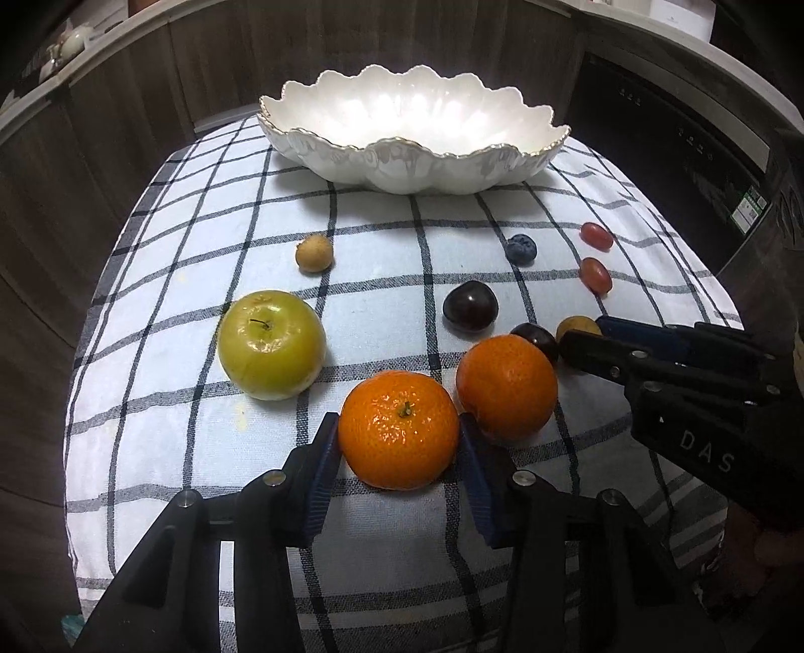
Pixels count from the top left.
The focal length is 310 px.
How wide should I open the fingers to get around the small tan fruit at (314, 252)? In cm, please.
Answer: 2.4 centimeters.
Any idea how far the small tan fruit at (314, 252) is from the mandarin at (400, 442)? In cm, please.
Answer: 12.2 centimeters.
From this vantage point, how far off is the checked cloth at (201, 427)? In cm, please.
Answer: 12.7 centimeters.
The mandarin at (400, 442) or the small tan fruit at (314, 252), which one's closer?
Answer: The mandarin.
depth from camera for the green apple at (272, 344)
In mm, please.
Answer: 110 millimeters.
